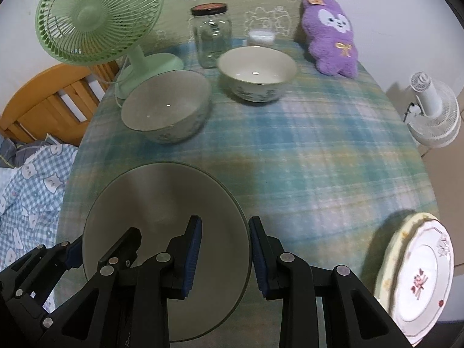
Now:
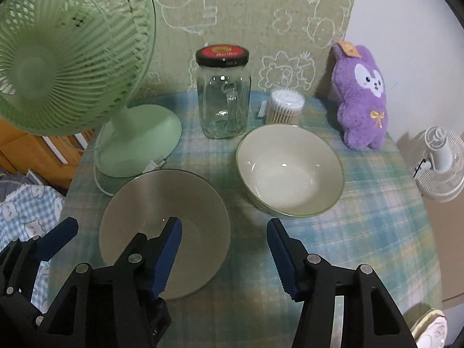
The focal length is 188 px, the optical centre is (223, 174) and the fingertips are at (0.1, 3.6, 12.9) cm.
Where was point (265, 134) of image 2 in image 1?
[240, 53]
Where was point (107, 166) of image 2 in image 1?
[125, 92]
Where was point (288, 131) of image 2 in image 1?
[258, 50]
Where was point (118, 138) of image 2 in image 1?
[135, 74]
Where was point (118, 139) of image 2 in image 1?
[135, 74]
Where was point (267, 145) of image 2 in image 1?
[243, 60]
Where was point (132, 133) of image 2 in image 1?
[146, 69]
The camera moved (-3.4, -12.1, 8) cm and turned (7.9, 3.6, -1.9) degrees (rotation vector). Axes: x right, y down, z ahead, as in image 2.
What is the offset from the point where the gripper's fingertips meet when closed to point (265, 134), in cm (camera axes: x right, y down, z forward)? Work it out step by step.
In image 1: (240, 53)
Lens distortion: too large to triangulate
Depth by eye ≈ 22.5 cm
Right of the camera = (x - centre x) × depth / focal length = (265 - 223) × 22.5 / 188 = 5.0 cm
Down from the camera = (y - centre y) × depth / focal length = (134 - 174) × 22.5 / 188 = -4.8 cm
Offset = (right, down, depth) - fingertips = (5.0, -4.8, 22.5) - (0.1, 3.6, 12.9) = (4.9, -8.4, 9.6) cm
Would the fingertips close on that exact spot? no
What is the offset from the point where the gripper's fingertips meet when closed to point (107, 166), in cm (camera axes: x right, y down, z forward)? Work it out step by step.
In image 1: (125, 92)
Lens distortion: too large to triangulate
Depth by eye ≈ 26.5 cm
Right of the camera ≈ -19.0 cm
Down from the camera ≈ -1.3 cm
Offset = (right, down, depth) - fingertips = (-19.0, -1.3, 26.5) - (0.1, 3.6, 12.9) = (-19.1, -4.9, 13.6) cm
Would the fingertips close on that exact spot? no
